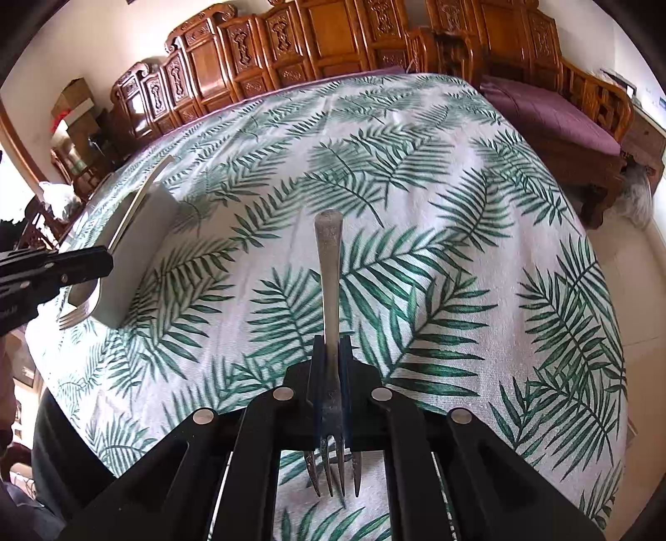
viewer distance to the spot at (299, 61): 0.88 metres
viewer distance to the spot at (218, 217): 0.28 metres
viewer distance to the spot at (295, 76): 0.95 metres
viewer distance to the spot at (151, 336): 0.21 metres
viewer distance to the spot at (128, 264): 0.23 metres
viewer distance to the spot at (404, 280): 0.18 metres
